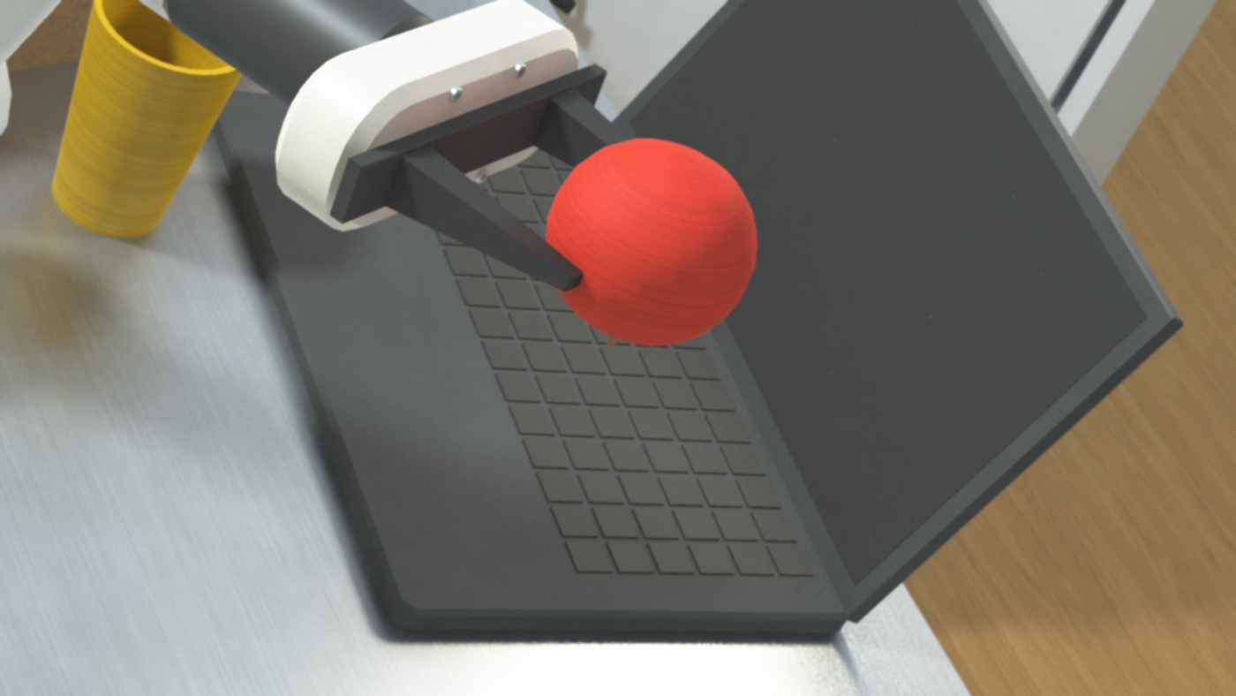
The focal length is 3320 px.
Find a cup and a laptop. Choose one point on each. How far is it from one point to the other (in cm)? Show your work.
Cup: pixel (135, 118), depth ~ 133.0 cm
Laptop: pixel (763, 426), depth ~ 143.0 cm
Gap across the image ~ 28.5 cm
Depth gap = 143.0 - 133.0 = 10.0 cm
Straight-line distance = sqrt(gap across the image**2 + depth gap**2) = sqrt(28.5**2 + 10.0**2) = 30.2 cm
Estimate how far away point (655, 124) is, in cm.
153.5
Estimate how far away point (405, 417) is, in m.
1.348
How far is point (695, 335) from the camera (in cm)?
100.2
